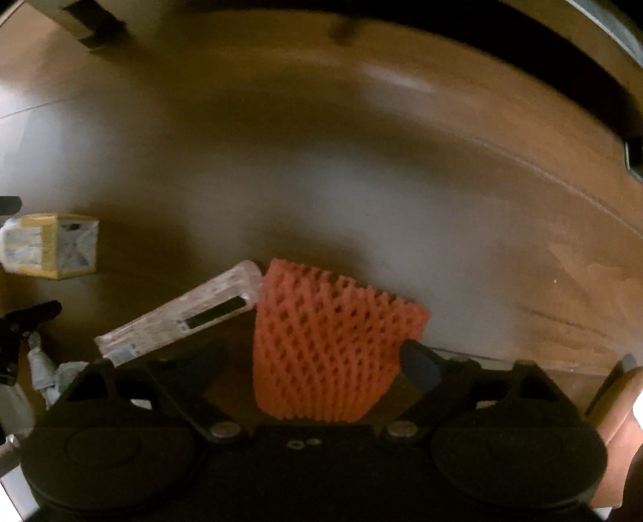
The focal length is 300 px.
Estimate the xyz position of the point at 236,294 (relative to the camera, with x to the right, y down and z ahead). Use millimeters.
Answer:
(-46, 12, 173)

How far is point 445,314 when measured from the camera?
176 mm

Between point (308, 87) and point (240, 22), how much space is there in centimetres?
8.8

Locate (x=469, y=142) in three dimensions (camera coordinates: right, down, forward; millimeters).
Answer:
(101, -85, 163)

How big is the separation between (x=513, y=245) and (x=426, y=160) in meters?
0.08

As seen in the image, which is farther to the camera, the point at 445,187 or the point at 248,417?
the point at 248,417

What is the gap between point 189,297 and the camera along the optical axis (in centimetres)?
17.5

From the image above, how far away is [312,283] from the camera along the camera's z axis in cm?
13.3

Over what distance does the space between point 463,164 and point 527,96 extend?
94 millimetres

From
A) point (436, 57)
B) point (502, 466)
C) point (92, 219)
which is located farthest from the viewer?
point (92, 219)

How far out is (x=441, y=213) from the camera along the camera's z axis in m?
0.17

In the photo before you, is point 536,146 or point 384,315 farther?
point 536,146

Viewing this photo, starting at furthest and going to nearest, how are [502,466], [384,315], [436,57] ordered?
[436,57] → [384,315] → [502,466]

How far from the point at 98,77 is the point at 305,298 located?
0.888 ft

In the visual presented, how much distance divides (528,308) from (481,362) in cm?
5.2

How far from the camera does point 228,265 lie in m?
0.18

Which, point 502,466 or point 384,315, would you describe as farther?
point 384,315

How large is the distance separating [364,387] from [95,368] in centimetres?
11.5

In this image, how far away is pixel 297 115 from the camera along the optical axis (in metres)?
0.17

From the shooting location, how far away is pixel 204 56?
0.545 ft

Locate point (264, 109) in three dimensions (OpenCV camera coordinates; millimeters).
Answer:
(-32, -105, 169)

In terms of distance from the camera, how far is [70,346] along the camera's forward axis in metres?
0.20

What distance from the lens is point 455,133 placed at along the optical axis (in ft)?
0.54
